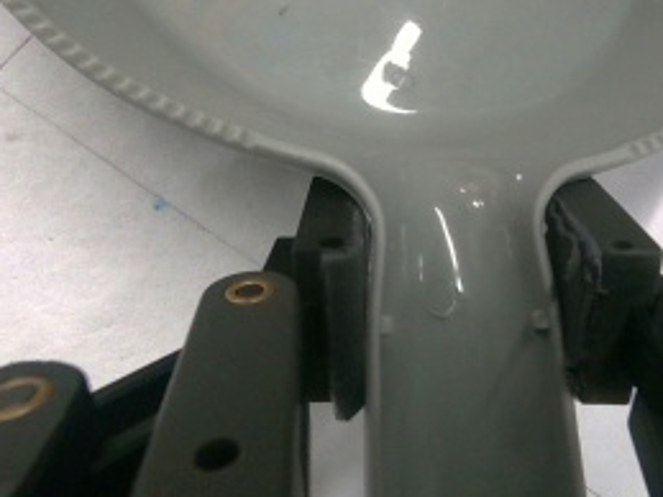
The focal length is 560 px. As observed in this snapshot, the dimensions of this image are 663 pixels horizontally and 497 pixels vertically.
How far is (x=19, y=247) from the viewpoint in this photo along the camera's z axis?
13.5cm

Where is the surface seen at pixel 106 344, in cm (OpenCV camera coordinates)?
(-5.0, 2.2, 13.1)

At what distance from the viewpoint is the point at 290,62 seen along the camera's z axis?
12.4cm

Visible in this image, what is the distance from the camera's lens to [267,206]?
0.130 metres

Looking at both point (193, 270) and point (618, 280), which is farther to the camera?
point (193, 270)

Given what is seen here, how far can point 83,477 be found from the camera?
0.213 ft

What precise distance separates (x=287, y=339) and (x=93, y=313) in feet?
0.260

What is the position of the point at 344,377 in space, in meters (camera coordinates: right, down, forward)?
(0.002, 0.020, 0.085)

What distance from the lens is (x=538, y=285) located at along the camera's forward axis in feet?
0.286

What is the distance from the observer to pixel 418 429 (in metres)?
0.081

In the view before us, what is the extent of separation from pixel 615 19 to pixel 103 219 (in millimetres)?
137

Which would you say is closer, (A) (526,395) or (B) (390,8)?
(A) (526,395)

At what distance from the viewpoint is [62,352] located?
0.130 m

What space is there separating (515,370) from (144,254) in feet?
0.300

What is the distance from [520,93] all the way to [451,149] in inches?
1.14

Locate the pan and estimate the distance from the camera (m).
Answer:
(433, 57), 0.126 m

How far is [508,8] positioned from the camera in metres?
0.132
